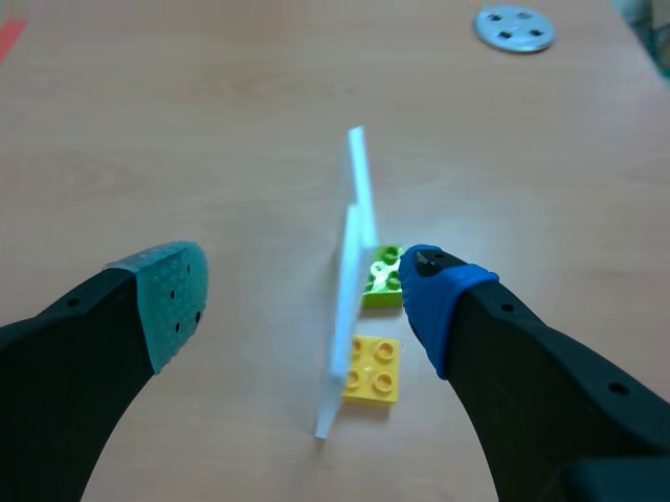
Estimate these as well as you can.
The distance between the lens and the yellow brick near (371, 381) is twenty-one centimetres.
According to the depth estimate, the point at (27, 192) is twenty-eight centimetres from the camera.
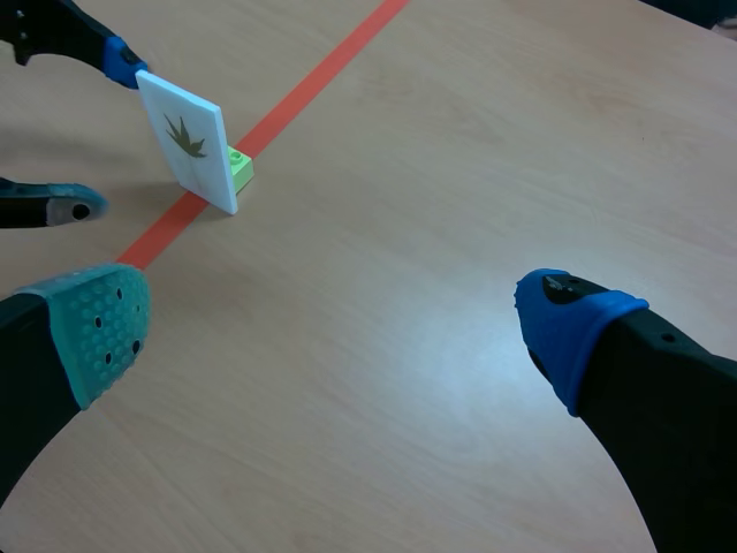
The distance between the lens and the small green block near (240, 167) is thirty-three centimetres.
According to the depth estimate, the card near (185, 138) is twenty-eight centimetres from the camera.
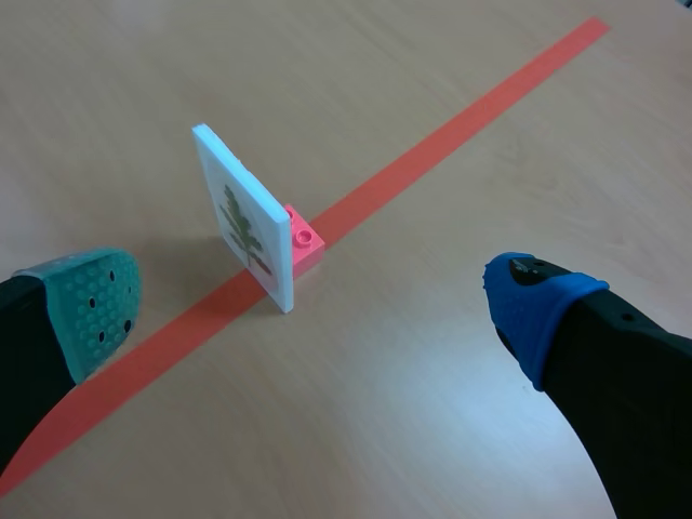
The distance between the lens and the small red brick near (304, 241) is twenty-three centimetres.
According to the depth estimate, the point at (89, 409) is twenty centimetres from the camera.
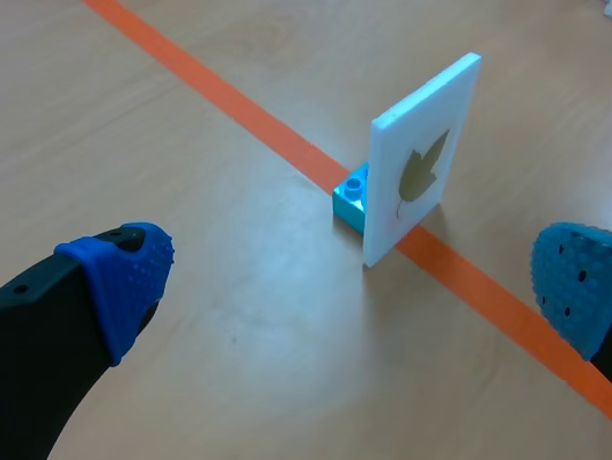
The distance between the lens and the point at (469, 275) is twenty-two centimetres.
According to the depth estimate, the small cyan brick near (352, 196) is twenty-two centimetres from the camera.
